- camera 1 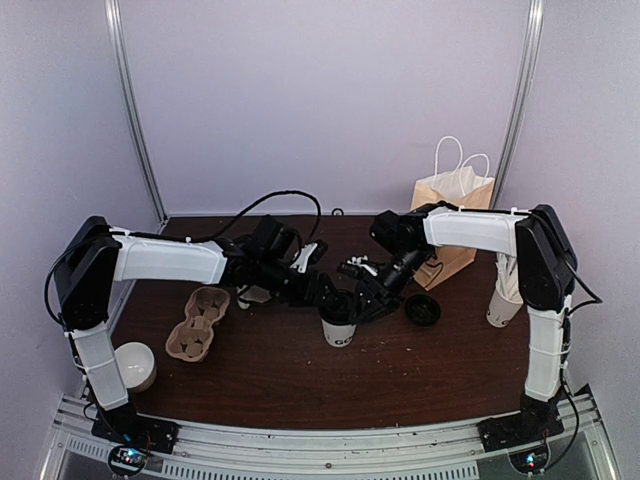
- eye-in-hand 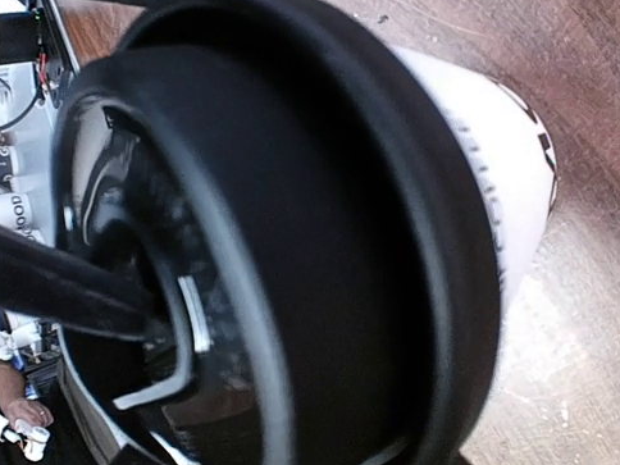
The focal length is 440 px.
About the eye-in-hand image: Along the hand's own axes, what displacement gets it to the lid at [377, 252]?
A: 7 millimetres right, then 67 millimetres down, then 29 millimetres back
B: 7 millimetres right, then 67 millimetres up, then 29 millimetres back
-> B
